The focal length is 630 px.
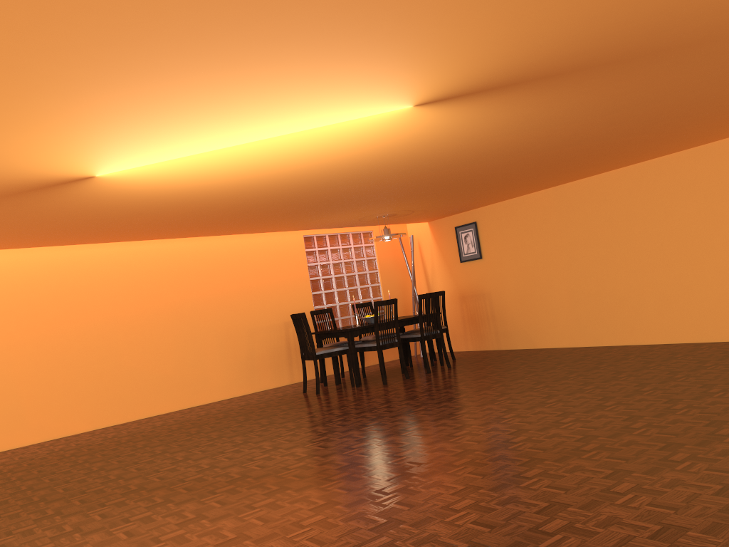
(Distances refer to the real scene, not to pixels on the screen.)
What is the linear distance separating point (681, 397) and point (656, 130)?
6.46 ft

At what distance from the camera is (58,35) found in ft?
5.98

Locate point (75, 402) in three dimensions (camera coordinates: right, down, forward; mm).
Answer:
(-2706, 1204, 5917)

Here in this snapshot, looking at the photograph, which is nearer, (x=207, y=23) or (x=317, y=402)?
(x=207, y=23)

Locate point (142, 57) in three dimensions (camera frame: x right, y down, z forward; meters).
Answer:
(-0.72, -0.70, 2.05)

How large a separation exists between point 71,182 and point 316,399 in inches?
121

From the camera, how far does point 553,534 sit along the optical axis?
79.3 inches

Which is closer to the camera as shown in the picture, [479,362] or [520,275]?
[479,362]

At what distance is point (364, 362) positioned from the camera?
7938 mm

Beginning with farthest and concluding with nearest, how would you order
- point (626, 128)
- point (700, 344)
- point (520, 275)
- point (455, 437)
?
point (520, 275) > point (700, 344) > point (626, 128) > point (455, 437)

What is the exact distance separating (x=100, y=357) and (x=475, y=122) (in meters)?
4.41

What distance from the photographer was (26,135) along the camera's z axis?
262 cm

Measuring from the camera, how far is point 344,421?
14.7ft

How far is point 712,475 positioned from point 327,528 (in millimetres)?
1434

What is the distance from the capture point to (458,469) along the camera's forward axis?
2.89m

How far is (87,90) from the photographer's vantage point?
7.36 feet

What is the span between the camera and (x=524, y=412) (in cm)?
389

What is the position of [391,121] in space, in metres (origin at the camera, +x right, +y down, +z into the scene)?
(0.14, -0.78, 3.24)

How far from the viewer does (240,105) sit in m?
2.65

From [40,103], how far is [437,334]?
4.83 metres

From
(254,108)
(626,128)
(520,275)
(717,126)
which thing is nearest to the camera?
(254,108)

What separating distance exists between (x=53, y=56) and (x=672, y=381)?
3940 millimetres

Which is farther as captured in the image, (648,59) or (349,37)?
(648,59)
